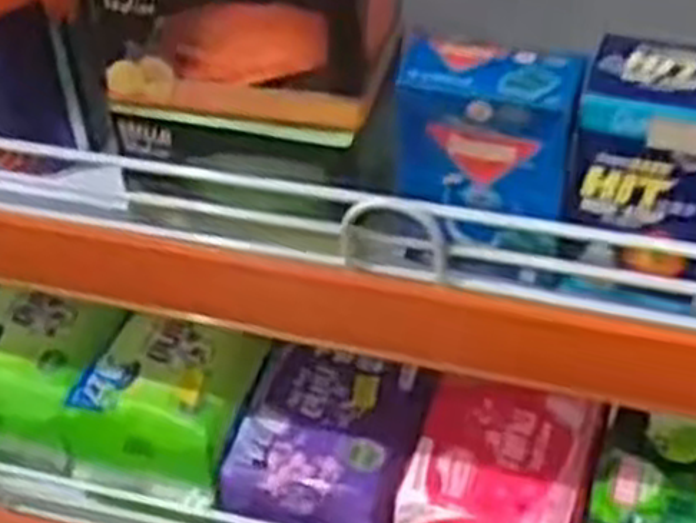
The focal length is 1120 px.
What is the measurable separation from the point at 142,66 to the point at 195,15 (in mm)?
31

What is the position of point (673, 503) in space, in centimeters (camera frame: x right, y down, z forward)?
(14.5, 10.7, 50.3)

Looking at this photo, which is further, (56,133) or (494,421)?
(494,421)

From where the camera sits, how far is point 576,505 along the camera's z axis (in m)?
0.53

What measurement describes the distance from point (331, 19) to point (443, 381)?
26.0 cm

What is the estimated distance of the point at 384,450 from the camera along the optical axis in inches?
21.97

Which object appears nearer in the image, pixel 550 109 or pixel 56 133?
pixel 550 109

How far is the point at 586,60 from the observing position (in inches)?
15.57

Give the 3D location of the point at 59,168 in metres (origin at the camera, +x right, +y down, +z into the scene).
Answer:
(-0.131, -0.042, 0.505)

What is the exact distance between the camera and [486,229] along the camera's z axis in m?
0.43

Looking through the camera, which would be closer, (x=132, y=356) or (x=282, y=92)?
(x=282, y=92)

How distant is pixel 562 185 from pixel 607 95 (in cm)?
4.1

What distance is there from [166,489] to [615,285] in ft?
0.86

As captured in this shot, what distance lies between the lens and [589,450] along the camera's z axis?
552 mm

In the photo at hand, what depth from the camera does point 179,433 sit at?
0.56 m

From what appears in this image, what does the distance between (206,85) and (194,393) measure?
198mm

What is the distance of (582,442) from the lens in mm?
557

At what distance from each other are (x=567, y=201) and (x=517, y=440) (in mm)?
184

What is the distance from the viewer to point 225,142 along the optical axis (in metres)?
0.45

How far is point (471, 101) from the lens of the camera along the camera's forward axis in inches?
15.33

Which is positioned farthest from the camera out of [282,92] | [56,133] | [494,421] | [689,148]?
[494,421]

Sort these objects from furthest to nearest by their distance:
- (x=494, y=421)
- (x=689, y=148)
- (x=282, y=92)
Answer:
(x=494, y=421) > (x=282, y=92) > (x=689, y=148)

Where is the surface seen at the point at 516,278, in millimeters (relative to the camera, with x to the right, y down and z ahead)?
(67, 7, 445)
